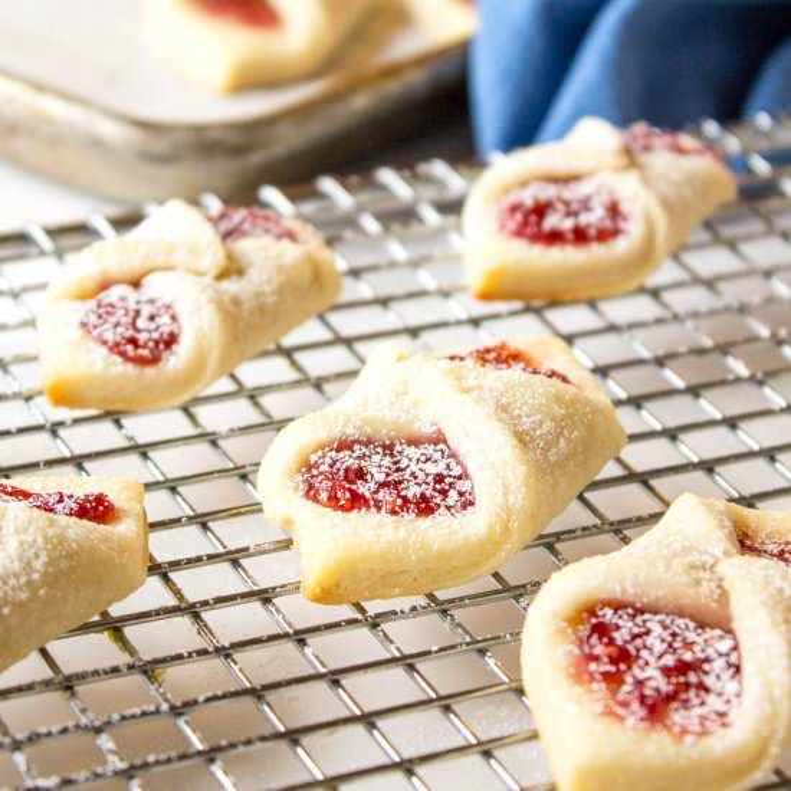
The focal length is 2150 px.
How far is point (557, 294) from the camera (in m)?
0.421
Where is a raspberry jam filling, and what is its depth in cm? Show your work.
Location: (389, 476)
Edges: (301, 473), (471, 481)
Apparent size = sqrt((471 - 301)^2 + (481 - 473)^2) = 170 px
True size ≈ 2.8 cm
Depth = focal length * true size / apparent size = 2150 * 2.8 / 170 = 35.4 cm
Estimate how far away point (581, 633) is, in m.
0.330
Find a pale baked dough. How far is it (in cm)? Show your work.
Location: (486, 436)
Edges: (294, 537), (607, 399)
Apparent size = sqrt((607 - 294)^2 + (537 - 399)^2) = 342 px
True size ≈ 5.8 cm
Depth = focal length * true size / apparent size = 2150 * 5.8 / 342 = 36.5 cm
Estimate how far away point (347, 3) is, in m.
0.520
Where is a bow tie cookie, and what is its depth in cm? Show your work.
Location: (177, 304)
Edges: (42, 361), (324, 243)
Apparent size = sqrt((324 - 42)^2 + (361 - 243)^2) = 306 px
True size ≈ 5.6 cm
Depth = focal length * true size / apparent size = 2150 * 5.6 / 306 = 39.3 cm
